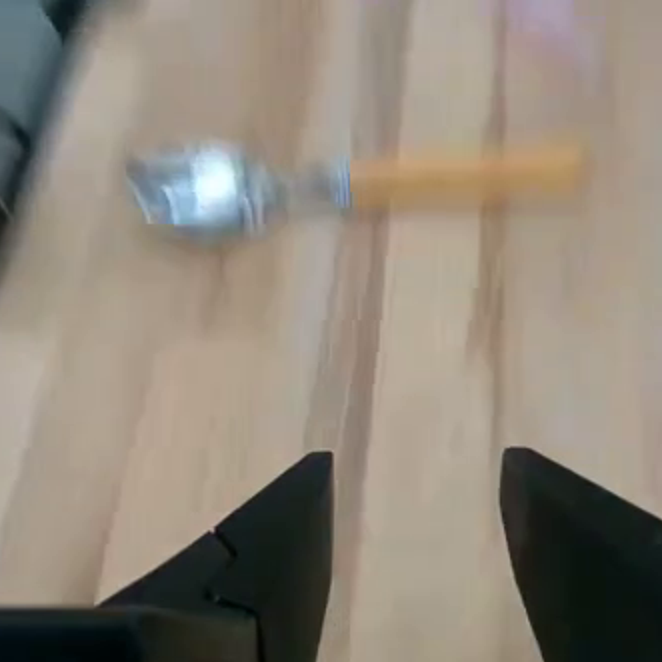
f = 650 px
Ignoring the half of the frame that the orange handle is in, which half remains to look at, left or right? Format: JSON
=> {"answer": "left"}
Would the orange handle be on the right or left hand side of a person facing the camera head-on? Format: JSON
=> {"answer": "left"}
